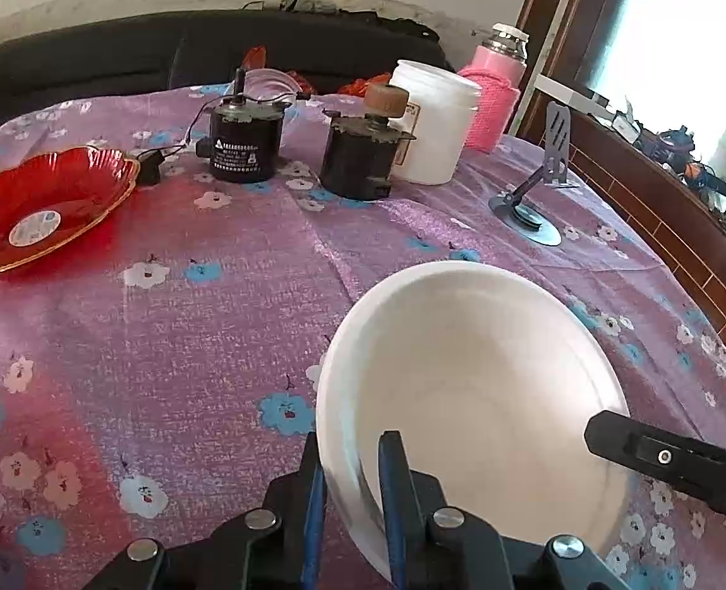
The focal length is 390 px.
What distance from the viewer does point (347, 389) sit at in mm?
112

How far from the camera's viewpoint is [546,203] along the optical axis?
41.6cm

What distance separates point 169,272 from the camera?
0.19 m

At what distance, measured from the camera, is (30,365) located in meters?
0.13

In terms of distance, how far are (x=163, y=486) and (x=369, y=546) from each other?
7.9cm

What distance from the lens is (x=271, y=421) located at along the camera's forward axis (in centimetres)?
14.8

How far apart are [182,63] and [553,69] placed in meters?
1.26

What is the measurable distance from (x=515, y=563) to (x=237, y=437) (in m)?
0.11

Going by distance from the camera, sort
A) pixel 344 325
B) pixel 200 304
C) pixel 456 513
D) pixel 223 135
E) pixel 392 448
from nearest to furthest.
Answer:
1. pixel 456 513
2. pixel 392 448
3. pixel 344 325
4. pixel 200 304
5. pixel 223 135

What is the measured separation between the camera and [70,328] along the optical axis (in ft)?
0.49

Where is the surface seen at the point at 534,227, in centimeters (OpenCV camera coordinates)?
(16.9, -7.0, 35.5)

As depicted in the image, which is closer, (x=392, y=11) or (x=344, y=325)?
(x=344, y=325)

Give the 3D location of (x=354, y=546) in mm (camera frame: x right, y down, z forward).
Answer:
(-3, 89, 117)

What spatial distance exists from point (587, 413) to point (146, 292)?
0.22m

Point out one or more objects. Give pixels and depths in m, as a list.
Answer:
- white bowl (472, 395): 0.159 m

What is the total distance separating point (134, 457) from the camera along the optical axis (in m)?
0.12

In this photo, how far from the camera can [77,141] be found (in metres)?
0.30

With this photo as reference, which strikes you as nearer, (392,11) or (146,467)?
(146,467)
